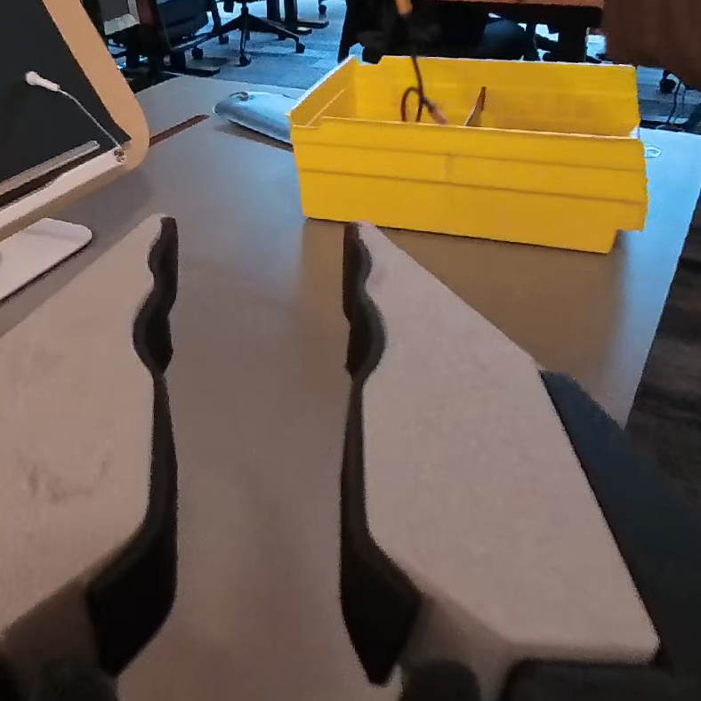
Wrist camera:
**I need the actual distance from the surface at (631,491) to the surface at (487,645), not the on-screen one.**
1.0 in

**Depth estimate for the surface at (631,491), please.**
3.3 in

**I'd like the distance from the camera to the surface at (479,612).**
2.7 in

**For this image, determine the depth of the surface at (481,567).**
2.9 in

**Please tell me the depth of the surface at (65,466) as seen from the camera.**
3.0 in

